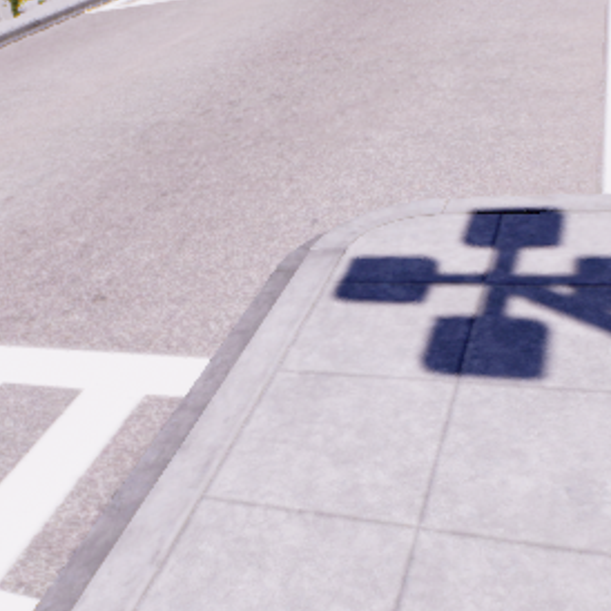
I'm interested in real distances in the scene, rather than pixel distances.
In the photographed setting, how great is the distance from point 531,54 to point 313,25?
672 cm

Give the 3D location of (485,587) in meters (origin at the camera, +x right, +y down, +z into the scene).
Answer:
(0.83, 1.32, 3.19)

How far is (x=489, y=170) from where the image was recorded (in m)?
8.18

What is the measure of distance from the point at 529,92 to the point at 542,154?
7.80ft

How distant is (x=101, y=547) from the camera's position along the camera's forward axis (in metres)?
4.02

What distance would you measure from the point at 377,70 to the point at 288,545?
10604 millimetres

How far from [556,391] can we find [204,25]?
18.0 m

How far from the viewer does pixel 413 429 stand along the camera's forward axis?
423cm

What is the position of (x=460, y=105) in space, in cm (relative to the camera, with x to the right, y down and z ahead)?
(211, -266, 1032)

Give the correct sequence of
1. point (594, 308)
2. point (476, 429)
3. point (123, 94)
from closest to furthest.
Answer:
point (476, 429)
point (594, 308)
point (123, 94)

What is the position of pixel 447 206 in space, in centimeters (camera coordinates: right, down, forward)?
(130, -87, 684)

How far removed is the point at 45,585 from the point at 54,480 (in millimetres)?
933

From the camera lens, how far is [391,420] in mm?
4332

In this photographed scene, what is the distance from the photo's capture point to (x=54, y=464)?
488 cm

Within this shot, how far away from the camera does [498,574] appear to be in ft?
10.6

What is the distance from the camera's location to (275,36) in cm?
1689

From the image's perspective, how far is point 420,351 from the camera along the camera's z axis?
194 inches

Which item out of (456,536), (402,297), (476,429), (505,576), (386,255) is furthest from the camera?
(386,255)

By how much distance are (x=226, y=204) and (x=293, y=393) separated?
437cm

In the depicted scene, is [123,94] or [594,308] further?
[123,94]

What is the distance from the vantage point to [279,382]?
4861 mm

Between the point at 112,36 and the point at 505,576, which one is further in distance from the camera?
the point at 112,36

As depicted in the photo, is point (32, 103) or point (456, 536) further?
point (32, 103)
